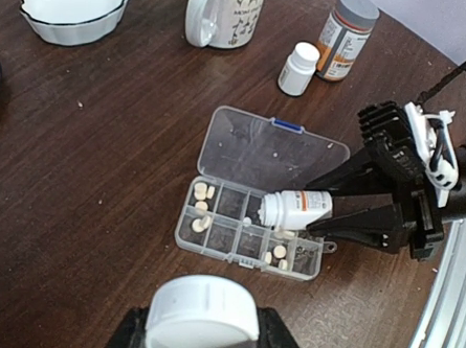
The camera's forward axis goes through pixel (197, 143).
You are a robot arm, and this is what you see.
**Determine where the white bottle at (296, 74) lies with respect to the gripper's fingertips, reporting x, y, z in centimetres with camera axes x right, y down, z forward.**
(10.8, -12.9, 28.2)

